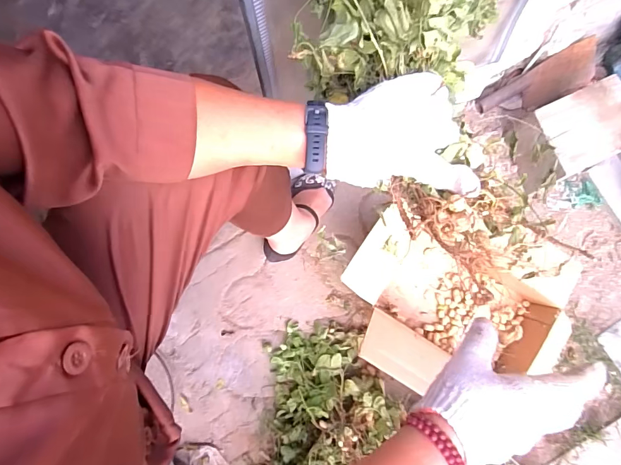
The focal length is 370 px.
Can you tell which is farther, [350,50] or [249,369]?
[249,369]

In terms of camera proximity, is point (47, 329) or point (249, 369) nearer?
point (47, 329)

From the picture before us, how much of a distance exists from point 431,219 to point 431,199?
23 millimetres

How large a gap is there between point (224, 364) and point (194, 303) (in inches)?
5.63

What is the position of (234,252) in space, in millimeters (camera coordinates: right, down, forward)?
(-164, 45, 807)

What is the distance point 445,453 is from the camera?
270 mm

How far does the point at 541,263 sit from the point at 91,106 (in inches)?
31.56

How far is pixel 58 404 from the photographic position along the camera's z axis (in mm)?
186

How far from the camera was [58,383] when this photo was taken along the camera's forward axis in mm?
193

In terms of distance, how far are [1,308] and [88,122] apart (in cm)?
15.8

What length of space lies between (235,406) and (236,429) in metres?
0.05

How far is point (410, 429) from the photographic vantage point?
28.7cm

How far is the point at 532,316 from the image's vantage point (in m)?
0.81

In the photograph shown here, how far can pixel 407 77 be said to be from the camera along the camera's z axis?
0.34 metres

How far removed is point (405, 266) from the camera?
2.766ft

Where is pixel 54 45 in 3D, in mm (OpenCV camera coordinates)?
(-185, -135, 273)

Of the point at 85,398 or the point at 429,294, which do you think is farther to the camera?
the point at 429,294

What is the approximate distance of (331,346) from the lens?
79.1 centimetres

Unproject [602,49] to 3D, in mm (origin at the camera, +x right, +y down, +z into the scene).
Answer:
(791, -494, 1035)

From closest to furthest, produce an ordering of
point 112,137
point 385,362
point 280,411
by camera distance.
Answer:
1. point 112,137
2. point 385,362
3. point 280,411

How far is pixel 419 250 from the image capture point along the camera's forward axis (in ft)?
2.73

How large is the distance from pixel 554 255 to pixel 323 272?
0.47 m

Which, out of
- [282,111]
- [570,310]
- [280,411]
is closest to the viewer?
[282,111]
